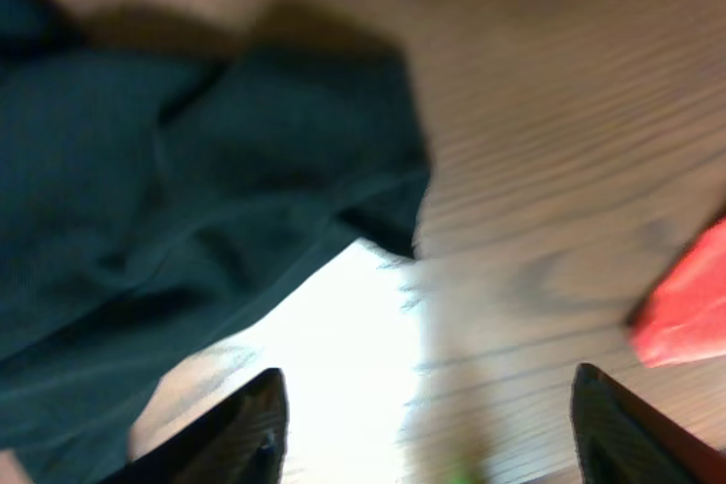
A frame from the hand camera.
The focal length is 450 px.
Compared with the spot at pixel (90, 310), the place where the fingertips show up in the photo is lower.
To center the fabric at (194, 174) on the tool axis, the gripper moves 10.3 cm to the left and 1.7 cm up.
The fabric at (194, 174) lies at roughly 19.4 cm from the camera.
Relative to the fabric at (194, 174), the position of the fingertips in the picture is lower.
